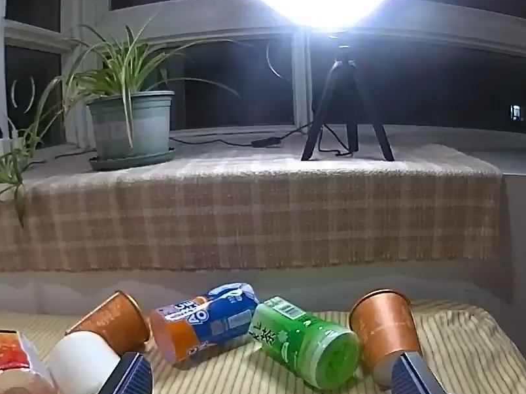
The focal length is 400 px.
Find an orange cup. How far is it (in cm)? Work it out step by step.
Pixel: (385, 331)
Edge pixels: (359, 346), (416, 329)
Size in the image = √((416 − 359)² + (346 − 329)²) = 59 px
True size ≈ 5.8 cm
Depth = focal length × true size ÷ size in the image = 400 × 5.8 ÷ 59 = 39.3 cm
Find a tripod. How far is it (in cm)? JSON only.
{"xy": [347, 79], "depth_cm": 53.6}
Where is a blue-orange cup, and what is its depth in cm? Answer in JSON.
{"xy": [209, 325], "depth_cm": 43.4}
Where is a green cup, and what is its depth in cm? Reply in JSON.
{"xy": [307, 351], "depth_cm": 36.9}
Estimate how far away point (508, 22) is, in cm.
104.8
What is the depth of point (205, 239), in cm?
52.3
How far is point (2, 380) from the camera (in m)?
0.279
